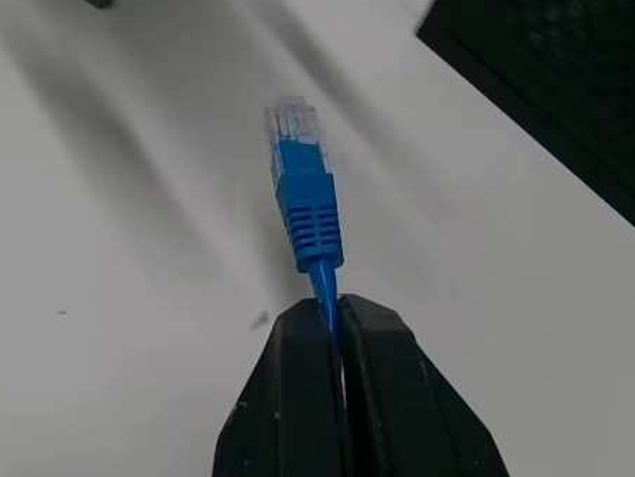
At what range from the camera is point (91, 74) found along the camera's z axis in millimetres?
177

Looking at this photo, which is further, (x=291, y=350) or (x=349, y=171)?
(x=349, y=171)

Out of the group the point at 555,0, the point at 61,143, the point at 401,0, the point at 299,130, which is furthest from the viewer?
the point at 401,0

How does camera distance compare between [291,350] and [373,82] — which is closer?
[291,350]

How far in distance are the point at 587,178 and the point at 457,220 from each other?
67mm

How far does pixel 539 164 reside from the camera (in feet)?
0.765

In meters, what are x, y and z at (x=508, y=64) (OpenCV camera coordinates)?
(0.074, -0.068, 0.227)

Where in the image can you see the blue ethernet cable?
(306,202)

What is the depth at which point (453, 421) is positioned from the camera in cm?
6.8

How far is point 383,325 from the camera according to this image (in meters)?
0.082

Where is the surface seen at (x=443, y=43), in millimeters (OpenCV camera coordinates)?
(52, -81, 240)

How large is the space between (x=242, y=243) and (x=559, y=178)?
0.461ft

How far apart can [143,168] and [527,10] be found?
0.151 metres

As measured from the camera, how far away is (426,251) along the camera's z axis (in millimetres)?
185

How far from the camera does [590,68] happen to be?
0.687 ft

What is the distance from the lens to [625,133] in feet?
0.697

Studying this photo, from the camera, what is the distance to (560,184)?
0.231 meters
